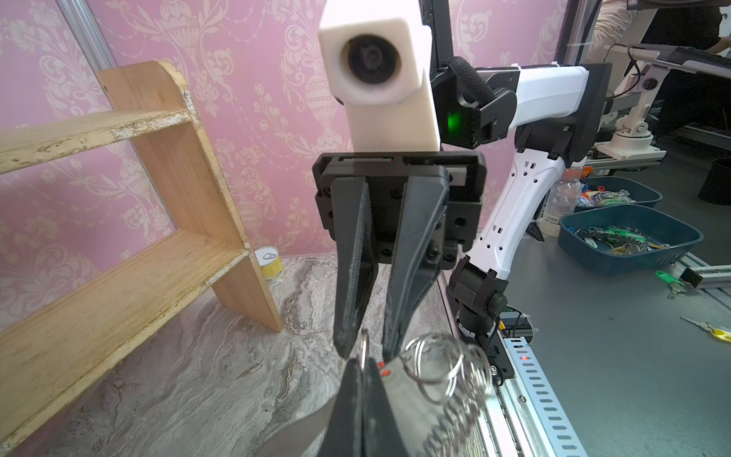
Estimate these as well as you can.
1. Which of the two, point (x=449, y=209) or point (x=325, y=388), is further from the camera?
point (x=325, y=388)
2. Which of the two, point (x=637, y=72) or point (x=300, y=417), is further from the camera?
point (x=637, y=72)
3. Which of the two, point (x=619, y=324) or point (x=620, y=93), is further from the camera?
point (x=620, y=93)
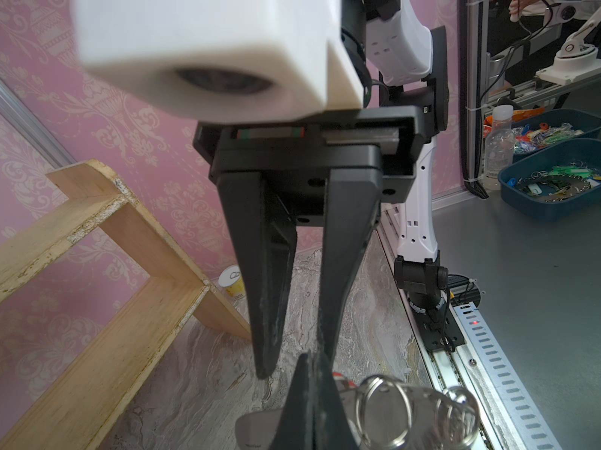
4. Which of the two, point (x=537, y=117) or point (x=141, y=236), is further from the camera?
point (x=537, y=117)
5. Which of the two, point (x=113, y=387) or point (x=44, y=364), is further from the camera?
point (x=44, y=364)
6. Which of the two, point (x=19, y=30) or point (x=278, y=336), is further from the camera?
point (x=19, y=30)
